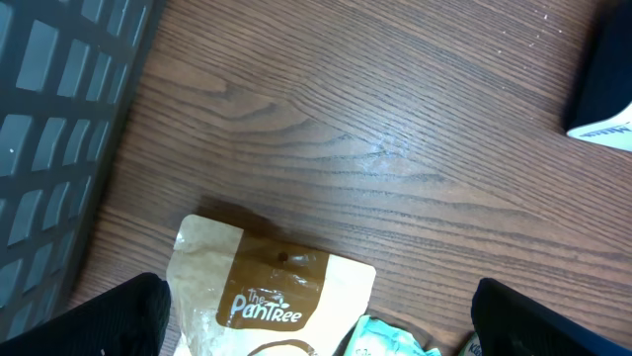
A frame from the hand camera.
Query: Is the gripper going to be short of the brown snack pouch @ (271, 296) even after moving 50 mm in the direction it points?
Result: yes
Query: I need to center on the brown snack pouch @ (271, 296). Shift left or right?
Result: left
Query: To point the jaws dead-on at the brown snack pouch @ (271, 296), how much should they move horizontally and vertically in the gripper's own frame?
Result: left 32 mm, down 103 mm
